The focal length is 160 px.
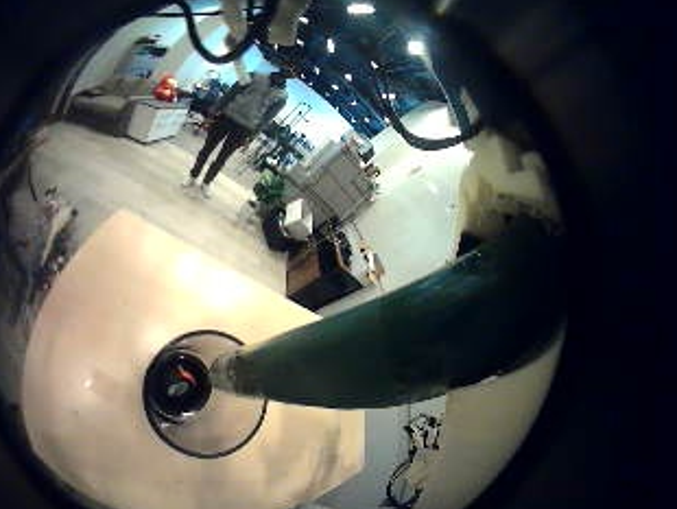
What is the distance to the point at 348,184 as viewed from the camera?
2148 mm

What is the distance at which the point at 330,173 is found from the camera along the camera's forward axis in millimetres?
2005

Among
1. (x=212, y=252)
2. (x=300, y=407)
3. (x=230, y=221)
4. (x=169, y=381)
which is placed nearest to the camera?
(x=169, y=381)

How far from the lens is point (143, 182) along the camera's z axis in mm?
759

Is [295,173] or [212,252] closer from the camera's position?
[212,252]

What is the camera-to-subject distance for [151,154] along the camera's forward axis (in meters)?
0.95

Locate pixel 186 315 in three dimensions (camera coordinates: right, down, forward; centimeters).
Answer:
(-33.0, 13.2, 23.9)

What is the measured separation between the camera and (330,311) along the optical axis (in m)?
1.77

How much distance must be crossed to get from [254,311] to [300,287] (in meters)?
1.20

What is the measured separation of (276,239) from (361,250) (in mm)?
963

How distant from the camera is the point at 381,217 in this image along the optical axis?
2.12 meters

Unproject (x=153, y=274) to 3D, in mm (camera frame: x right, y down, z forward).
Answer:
(-407, 27, 210)

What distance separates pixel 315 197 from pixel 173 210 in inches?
64.60

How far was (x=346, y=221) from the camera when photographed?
2473mm

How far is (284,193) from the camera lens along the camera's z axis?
1.97m

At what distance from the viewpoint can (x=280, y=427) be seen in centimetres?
27.0

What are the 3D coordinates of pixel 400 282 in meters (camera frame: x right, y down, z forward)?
(0.573, 0.238, 1.512)

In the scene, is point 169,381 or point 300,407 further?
point 300,407

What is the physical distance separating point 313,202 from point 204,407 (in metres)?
2.22

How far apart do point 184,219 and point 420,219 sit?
2318 millimetres

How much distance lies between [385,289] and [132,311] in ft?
5.49

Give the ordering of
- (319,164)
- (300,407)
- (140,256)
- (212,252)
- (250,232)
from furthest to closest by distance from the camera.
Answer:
(319,164), (250,232), (212,252), (300,407), (140,256)
